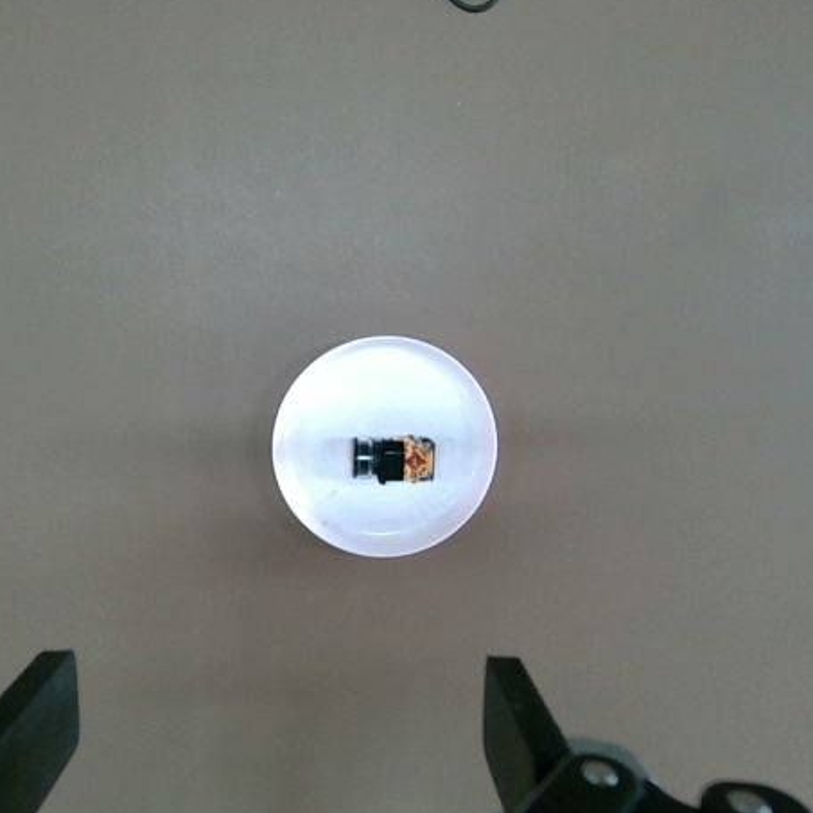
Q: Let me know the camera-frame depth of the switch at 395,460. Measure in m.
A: approx. 0.562 metres
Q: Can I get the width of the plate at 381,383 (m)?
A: approx. 0.187 metres
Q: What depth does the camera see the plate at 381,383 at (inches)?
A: approx. 22.8 inches
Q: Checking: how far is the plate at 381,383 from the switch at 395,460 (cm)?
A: approx. 6.7 centimetres
